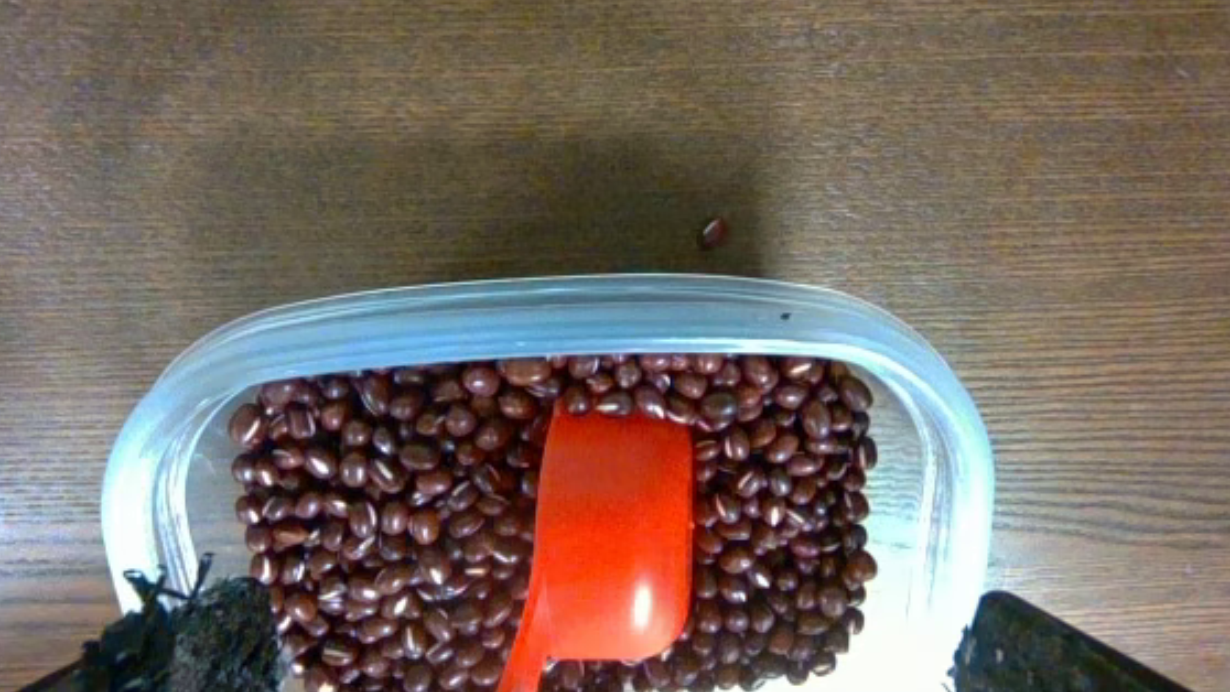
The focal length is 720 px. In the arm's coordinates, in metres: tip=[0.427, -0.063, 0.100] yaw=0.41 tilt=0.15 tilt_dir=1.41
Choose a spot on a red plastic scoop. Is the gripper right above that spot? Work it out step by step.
Red plastic scoop: pixel (613, 541)
Where the gripper would land: (609, 467)
Gap right in the image ≈ 0.001 m
Gap up in the image ≈ -0.012 m
Image right, in the arm's axes = (cos(yaw), sin(yaw)) = (cos(0.41), sin(0.41)) = (0.917, 0.399)
Image up, in the arm's axes = (-sin(yaw), cos(yaw)) = (-0.399, 0.917)
Move = gap right * image right + gap up * image up = 0.001 * (0.917, 0.399) + (-0.012) * (-0.399, 0.917) = (0.006, -0.011) m
Goal = tip + move = (0.427, -0.063) + (0.006, -0.011) = (0.433, -0.074) m
Distance to move = sqrt(0.006^2 + (-0.011)^2) = 0.013 m
Lined up (within 0.02 m)? 0.013 < 0.02, so yes
